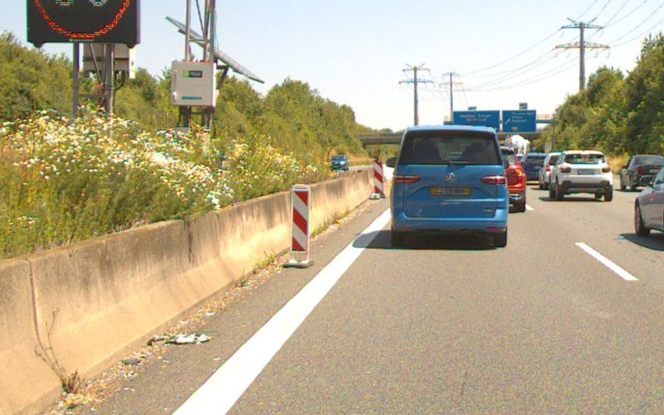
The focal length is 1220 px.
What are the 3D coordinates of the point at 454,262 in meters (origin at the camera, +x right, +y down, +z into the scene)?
(1.66, 0.72, 16.52)

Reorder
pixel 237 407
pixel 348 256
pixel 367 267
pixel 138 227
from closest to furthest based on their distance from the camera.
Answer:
1. pixel 237 407
2. pixel 138 227
3. pixel 367 267
4. pixel 348 256

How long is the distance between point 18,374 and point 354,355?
2.73m

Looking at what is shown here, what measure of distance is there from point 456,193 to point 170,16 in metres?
5.01

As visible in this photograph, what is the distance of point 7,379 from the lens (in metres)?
6.94

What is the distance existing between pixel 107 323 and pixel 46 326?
1181 millimetres

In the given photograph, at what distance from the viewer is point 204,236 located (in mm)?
12814

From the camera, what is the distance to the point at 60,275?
26.7ft

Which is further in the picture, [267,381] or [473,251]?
[473,251]

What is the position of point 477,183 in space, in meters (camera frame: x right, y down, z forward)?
(2.25, -0.35, 18.73)

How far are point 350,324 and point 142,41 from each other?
13.0 ft

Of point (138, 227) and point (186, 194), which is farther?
point (186, 194)

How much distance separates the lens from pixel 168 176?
1179 cm

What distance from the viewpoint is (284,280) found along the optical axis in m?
14.4

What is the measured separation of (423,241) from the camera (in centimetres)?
2056

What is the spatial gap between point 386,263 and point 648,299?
4854 millimetres

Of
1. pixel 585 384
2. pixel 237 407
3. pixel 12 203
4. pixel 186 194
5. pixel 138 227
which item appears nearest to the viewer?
pixel 237 407

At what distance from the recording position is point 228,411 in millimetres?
7297

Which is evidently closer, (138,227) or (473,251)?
(138,227)

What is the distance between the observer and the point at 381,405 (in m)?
7.39

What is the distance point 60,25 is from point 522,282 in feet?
19.1

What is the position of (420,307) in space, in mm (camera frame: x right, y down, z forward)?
(860, 926, 11842)

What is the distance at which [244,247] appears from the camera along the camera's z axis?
590 inches
